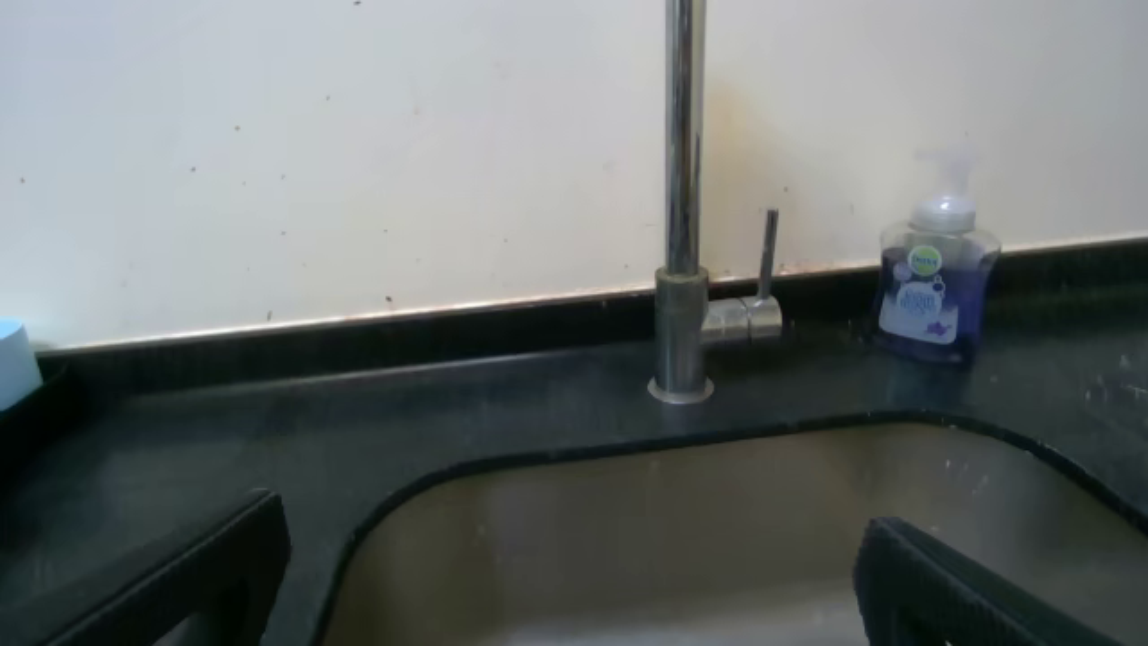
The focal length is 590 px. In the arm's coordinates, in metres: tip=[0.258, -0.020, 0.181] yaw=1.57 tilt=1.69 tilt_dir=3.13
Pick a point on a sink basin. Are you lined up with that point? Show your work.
Sink basin: at (718, 521)
Going straight down, the gripper lands: below the picture
Error right in the picture ≈ 0.058 m
Error up in the picture ≈ 0.249 m
Picture right, in the arm's axes = (cos(yaw), sin(yaw)) = (cos(1.57), sin(1.57)) = (0.001, 1.000)
Picture up, in the arm's axes = (-sin(yaw), cos(yaw)) = (-1.000, 0.001)
Move = error right × picture right + error up × picture up = 0.058 × (0.001, 1.000) + 0.249 × (-1.000, 0.001) = (-0.249, 0.058) m
Target = tip + move = (0.258, -0.020) + (-0.249, 0.058) = (0.009, 0.038) m
Distance to move = √((-0.249)² + 0.058²) = 0.256 m
Lined up (within 0.02 m)? 0.256 ≥ 0.02, so no
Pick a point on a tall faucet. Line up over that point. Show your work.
Tall faucet: at (678, 200)
Going straight down, the gripper lands: below the picture
Error right in the picture ≈ 0.048 m
Error up in the picture ≈ 0.375 m
Picture right, in the arm's axes = (cos(yaw), sin(yaw)) = (cos(1.57), sin(1.57)) = (0.001, 1.000)
Picture up, in the arm's axes = (-sin(yaw), cos(yaw)) = (-1.000, 0.001)
Move = error right × picture right + error up × picture up = 0.048 × (0.001, 1.000) + 0.375 × (-1.000, 0.001) = (-0.375, 0.048) m
Target = tip + move = (0.258, -0.020) + (-0.375, 0.048) = (-0.117, 0.028) m
Distance to move = √((-0.375)² + 0.048²) = 0.378 m
Lined up already (within 0.02 m)? 0.378 ≥ 0.02, so no
